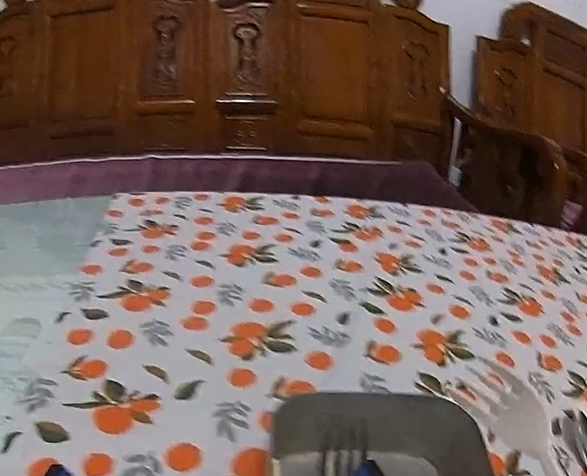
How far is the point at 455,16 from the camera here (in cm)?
124.2

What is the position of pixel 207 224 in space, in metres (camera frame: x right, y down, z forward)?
(-0.102, -0.017, 0.538)

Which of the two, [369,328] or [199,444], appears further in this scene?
[369,328]

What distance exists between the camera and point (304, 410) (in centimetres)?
23.5

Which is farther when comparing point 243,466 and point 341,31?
point 341,31

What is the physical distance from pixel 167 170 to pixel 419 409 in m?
0.926

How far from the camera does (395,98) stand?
1260mm

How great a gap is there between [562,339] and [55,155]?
1.266m

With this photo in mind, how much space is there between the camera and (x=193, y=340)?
343 mm

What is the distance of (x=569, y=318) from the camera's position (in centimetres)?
45.7

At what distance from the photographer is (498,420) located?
30.2 cm

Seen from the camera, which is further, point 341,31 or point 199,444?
point 341,31

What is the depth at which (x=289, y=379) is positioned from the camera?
1.034 ft

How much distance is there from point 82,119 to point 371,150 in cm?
81.7

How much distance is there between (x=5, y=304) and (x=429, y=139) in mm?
1204

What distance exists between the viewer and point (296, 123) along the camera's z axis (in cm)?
123.9

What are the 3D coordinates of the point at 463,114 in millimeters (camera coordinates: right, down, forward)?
(465, -353, 1140)
